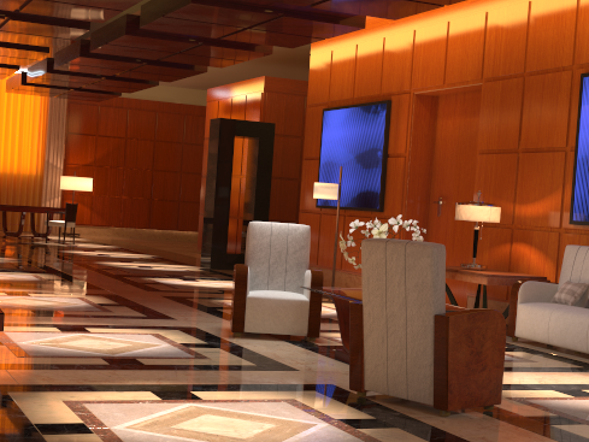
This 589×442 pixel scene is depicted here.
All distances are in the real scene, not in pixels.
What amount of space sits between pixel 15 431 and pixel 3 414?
373mm

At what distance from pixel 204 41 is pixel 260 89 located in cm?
515

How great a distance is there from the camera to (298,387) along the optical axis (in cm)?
658

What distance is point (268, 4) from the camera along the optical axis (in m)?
12.1

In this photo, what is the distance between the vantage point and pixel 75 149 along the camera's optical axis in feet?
92.3

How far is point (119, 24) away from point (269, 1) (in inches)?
140

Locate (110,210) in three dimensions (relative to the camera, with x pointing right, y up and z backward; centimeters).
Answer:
(-494, 29, -2857)

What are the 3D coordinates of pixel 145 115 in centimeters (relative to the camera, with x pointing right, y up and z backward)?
(-404, 286, -2886)

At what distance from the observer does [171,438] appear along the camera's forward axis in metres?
4.90

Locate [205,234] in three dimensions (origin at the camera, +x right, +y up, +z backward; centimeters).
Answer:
(-149, -22, -1786)

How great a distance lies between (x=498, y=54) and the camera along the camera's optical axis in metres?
11.7

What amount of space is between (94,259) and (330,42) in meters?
5.58

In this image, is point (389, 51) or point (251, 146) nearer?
point (389, 51)

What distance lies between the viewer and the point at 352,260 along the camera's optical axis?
25.3 ft

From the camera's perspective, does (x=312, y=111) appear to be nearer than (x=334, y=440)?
No

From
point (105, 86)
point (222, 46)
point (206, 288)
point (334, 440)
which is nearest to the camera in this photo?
point (334, 440)

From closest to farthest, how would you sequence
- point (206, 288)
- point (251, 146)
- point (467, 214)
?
point (467, 214)
point (206, 288)
point (251, 146)

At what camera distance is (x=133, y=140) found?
28.8m

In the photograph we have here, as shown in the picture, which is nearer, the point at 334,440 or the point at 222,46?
the point at 334,440

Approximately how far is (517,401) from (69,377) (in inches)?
108

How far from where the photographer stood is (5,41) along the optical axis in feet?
52.3

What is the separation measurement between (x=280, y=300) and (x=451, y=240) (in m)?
4.72

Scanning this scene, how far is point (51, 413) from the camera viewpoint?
5.27 meters
